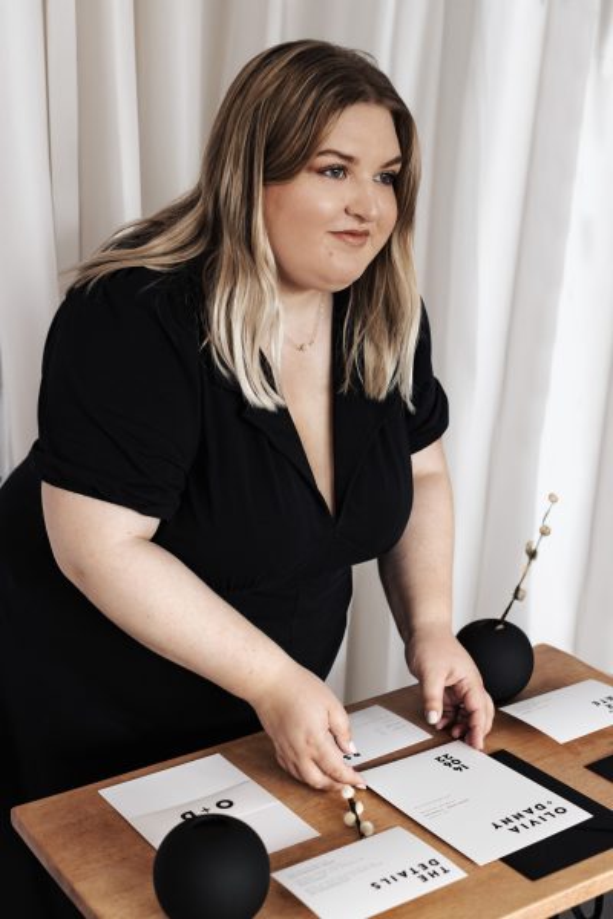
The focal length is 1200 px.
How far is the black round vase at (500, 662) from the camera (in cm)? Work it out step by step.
Edge pixels: (470, 622), (513, 700)
Physical size ≈ 10.9 cm
Apparent size = √((513 - 470)² + (700 - 622)²) = 89 px
Distance from the camera = focal length · physical size / apparent size = 1200 · 10.9 / 89 = 147.0 cm
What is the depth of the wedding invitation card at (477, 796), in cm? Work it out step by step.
Edge pixels: (363, 773), (590, 816)
Physical size ≈ 24.3 cm
Apparent size = √((590 - 363)² + (816 - 773)²) = 231 px
Distance from the camera = focal length · physical size / apparent size = 1200 · 24.3 / 231 = 126.2 cm
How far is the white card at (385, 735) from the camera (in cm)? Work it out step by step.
Edge pixels: (349, 763), (429, 733)
Physical size ≈ 10.2 cm
Apparent size = √((429 - 349)² + (763 - 733)²) = 85 px
Distance from the camera = focal length · physical size / apparent size = 1200 · 10.2 / 85 = 144.0 cm
